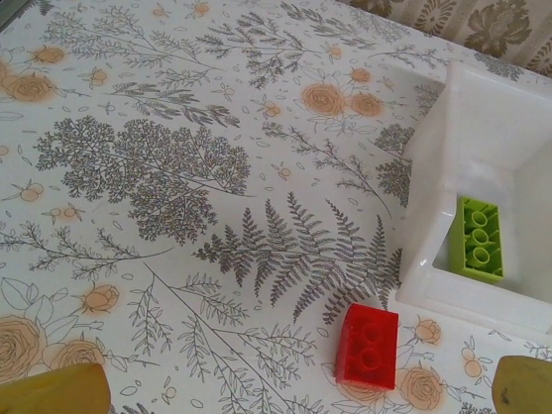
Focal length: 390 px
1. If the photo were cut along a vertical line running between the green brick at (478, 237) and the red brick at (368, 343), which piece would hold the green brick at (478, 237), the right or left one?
Right.
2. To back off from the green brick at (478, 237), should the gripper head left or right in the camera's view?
Left.
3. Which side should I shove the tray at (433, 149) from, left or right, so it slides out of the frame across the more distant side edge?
Right.
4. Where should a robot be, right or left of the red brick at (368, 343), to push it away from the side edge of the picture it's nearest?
Right.
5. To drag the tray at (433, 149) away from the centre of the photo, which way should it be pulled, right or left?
Right.
